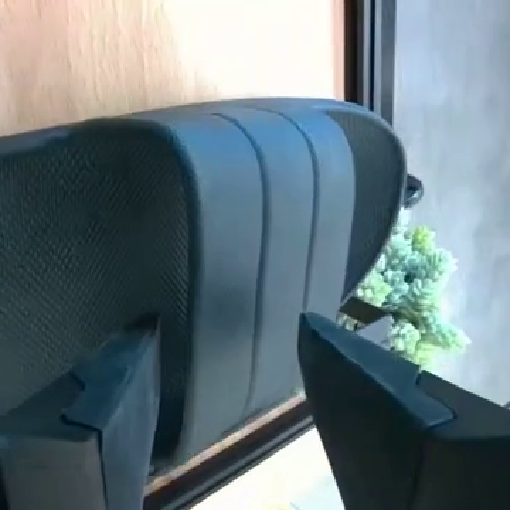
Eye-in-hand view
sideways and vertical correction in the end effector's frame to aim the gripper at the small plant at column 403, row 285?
Shift 4.8 in to the right and 2.7 in down.

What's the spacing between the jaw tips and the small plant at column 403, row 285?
The gap is 8.9 in.

